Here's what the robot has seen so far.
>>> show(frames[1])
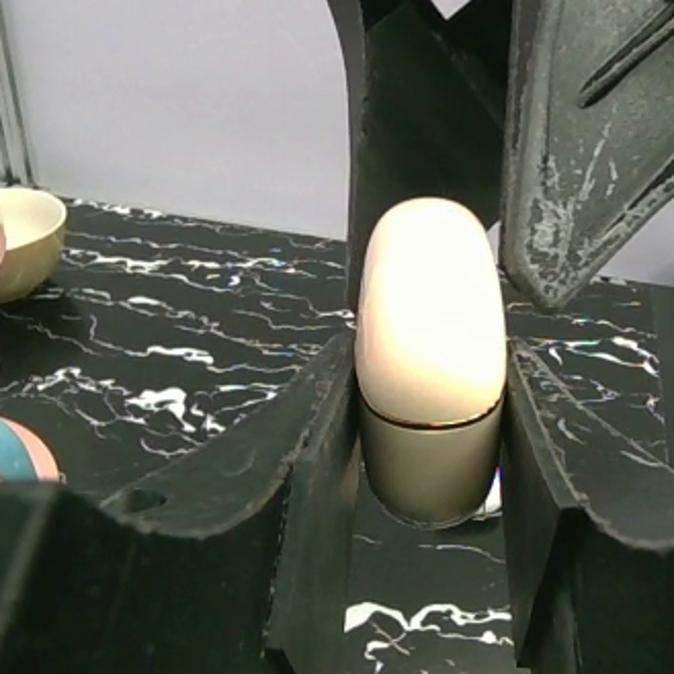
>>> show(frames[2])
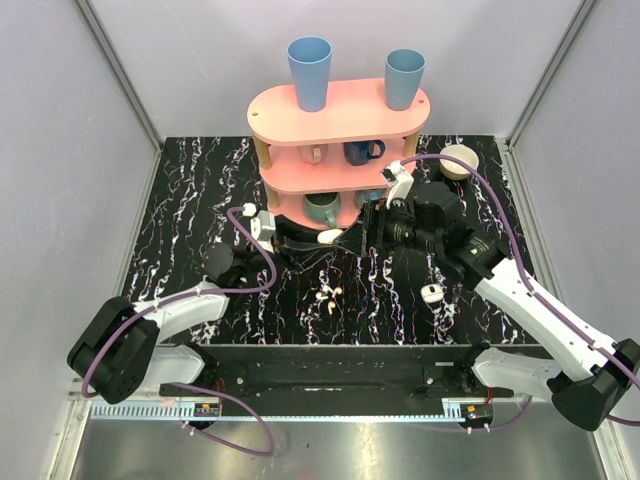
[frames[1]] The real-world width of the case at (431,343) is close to 2.2 centimeters.
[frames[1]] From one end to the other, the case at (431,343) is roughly 5.2 centimeters.
